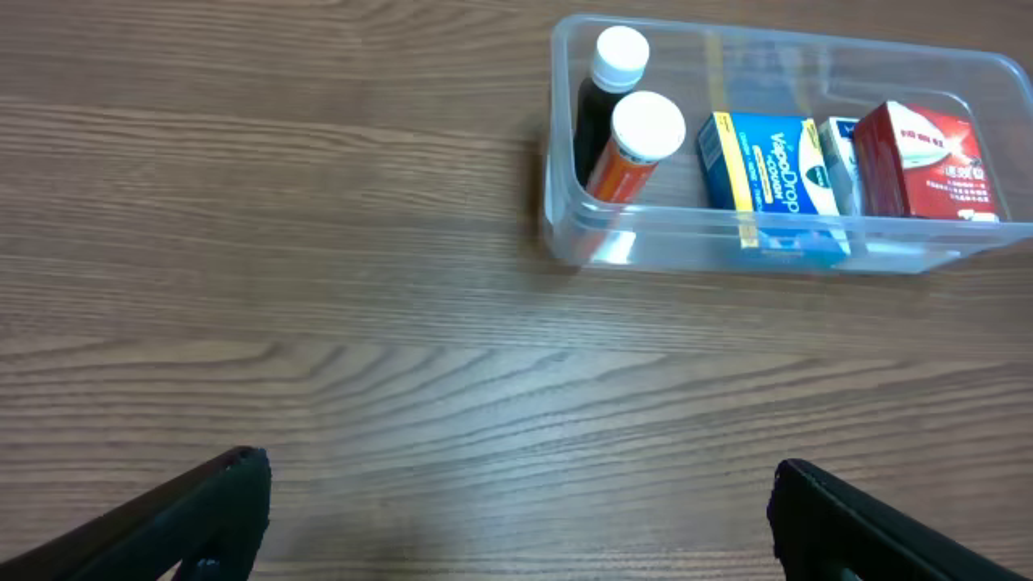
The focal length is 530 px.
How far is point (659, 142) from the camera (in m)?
0.235
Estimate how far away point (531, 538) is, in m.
0.305
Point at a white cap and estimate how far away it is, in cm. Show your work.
Location: (622, 45)
Opposite edges: (594, 54), (645, 64)
Apparent span = sqrt((645 - 594)^2 + (64 - 54)^2) = 52 px
Actual span ≈ 2.8 cm
Distance = focal length * actual span / apparent span = 530 * 2.8 / 52 = 28.5 cm
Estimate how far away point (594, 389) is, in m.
0.338
